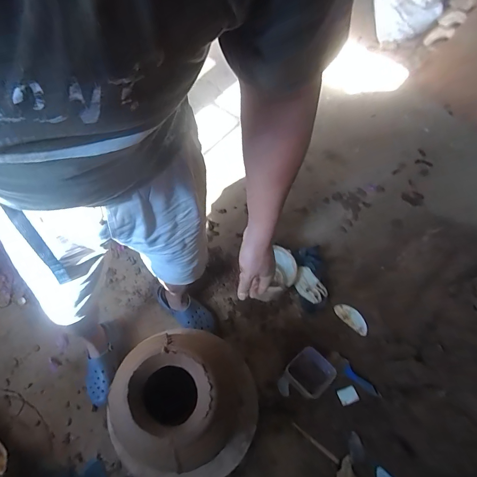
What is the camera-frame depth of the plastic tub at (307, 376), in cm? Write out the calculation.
Edges: (293, 358), (327, 389)
Real size across the line of sight ≈ 15.8 cm
Apparent size = √((327 - 293)² + (389 - 358)²) = 46 px
Focal length ≈ 330 px
Depth = focal length × real size / apparent size = 330 × 15.8 / 46 = 113.3 cm
